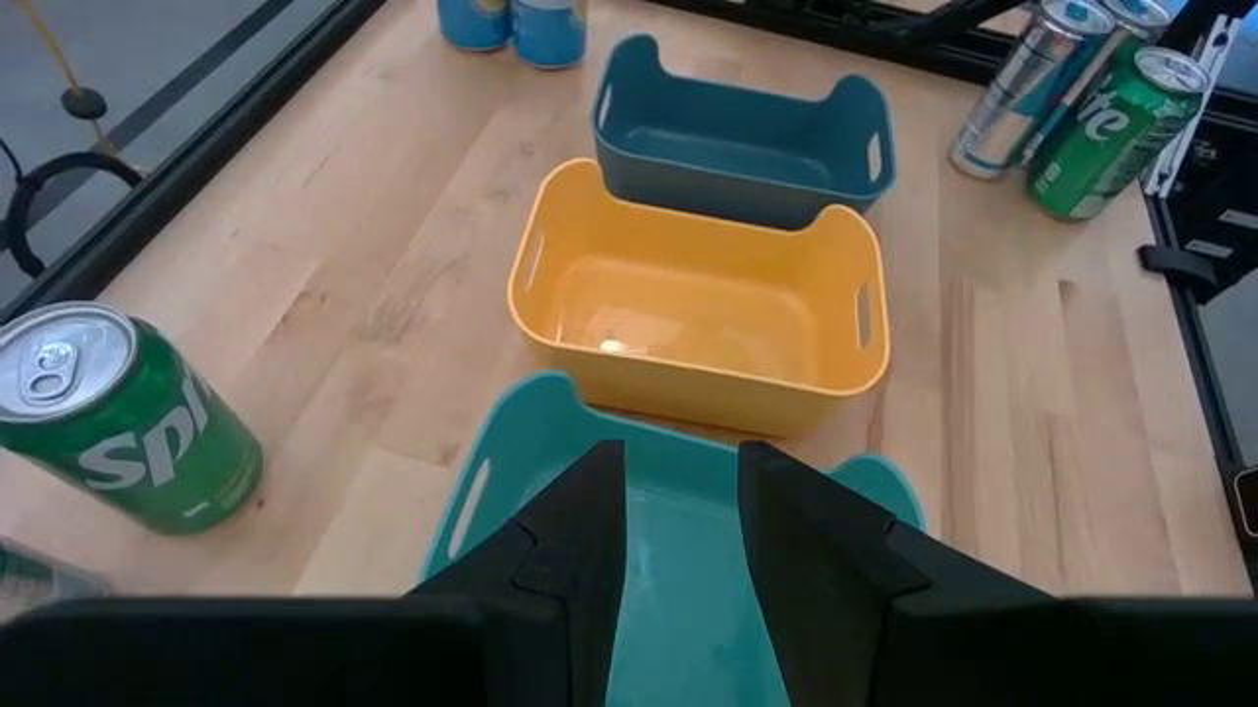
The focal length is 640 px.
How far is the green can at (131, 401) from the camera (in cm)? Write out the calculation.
Real span ≈ 6.9 cm
Edge pixels: (84, 489), (166, 339)
Apparent span = √((166 − 84)² + (489 − 339)²) = 171 px
Distance = focal length × real span / apparent span = 640 × 6.9 / 171 = 25.8 cm
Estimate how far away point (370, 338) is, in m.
0.407
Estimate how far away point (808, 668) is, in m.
0.077
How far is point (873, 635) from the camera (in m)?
0.061
